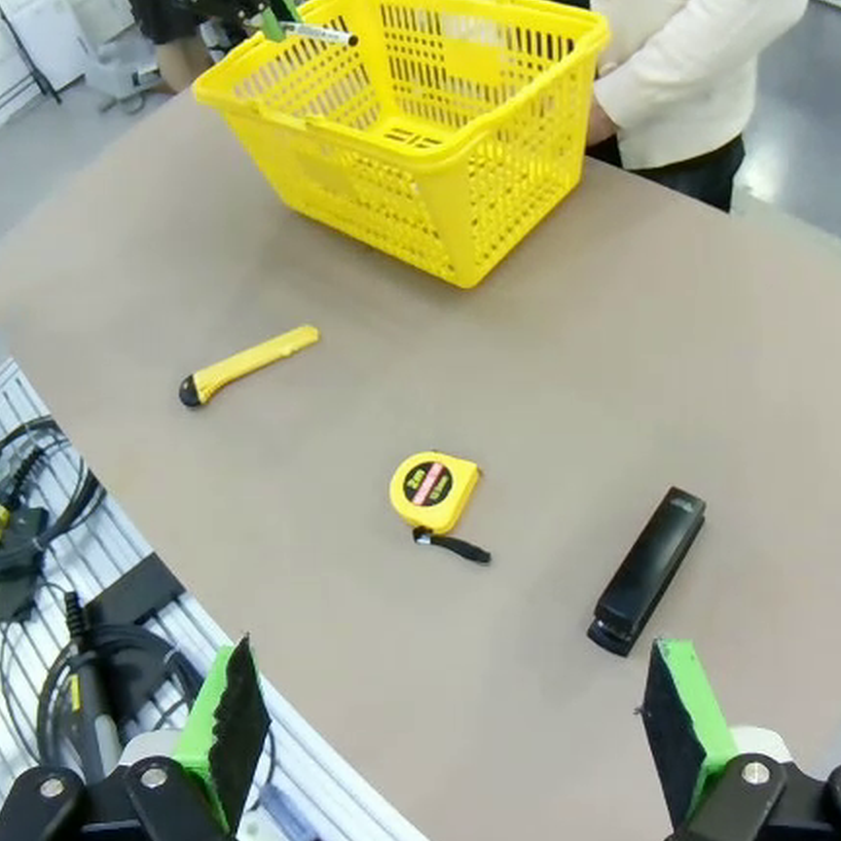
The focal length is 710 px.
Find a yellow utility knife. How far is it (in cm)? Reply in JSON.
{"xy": [197, 390], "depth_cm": 63.8}
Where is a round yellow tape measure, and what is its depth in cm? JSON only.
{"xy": [431, 487], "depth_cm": 53.0}
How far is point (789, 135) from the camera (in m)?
1.999
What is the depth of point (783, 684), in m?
0.423
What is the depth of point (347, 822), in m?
0.560
